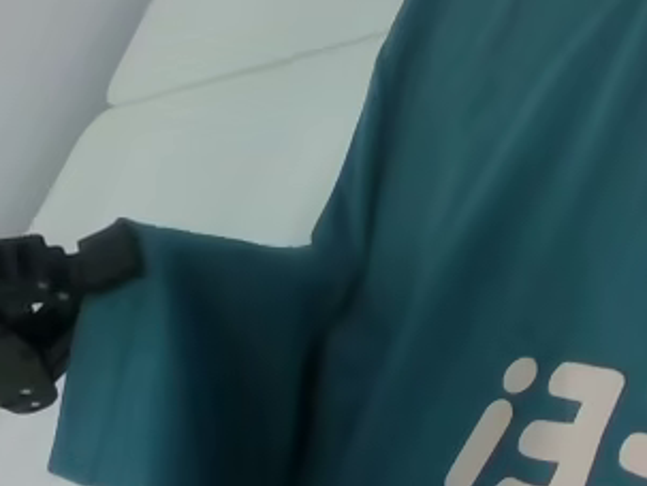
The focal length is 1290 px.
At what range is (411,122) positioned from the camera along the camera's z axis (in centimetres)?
56.9

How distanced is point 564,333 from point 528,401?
2.6cm

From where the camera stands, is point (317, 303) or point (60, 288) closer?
point (60, 288)

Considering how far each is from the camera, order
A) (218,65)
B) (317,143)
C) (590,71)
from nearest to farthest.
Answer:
(590,71) < (317,143) < (218,65)

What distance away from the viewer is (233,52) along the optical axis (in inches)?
30.46

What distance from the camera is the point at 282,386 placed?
1.618 ft

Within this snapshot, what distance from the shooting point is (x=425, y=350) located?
46.7 cm

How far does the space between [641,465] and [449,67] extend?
0.244 meters

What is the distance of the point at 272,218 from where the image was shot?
0.628 meters

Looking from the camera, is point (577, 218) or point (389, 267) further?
point (389, 267)

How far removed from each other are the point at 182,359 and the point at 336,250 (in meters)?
0.116

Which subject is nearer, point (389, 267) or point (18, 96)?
point (389, 267)

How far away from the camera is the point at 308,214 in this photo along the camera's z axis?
60.2 cm

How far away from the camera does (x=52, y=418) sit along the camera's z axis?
69.6 centimetres

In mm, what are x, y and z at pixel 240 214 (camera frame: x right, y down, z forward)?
(-42, -15, 655)

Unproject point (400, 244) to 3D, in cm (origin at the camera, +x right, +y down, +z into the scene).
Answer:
(3.1, 0.0, 51.9)

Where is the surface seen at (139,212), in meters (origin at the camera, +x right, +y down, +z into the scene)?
(-0.108, -0.018, 0.757)

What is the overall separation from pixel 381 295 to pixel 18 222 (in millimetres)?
482

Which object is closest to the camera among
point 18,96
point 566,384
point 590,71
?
point 566,384

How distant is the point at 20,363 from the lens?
1.419 ft

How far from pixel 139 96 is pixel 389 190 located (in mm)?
349

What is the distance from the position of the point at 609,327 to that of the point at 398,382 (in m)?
0.088

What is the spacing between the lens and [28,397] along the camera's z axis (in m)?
0.449
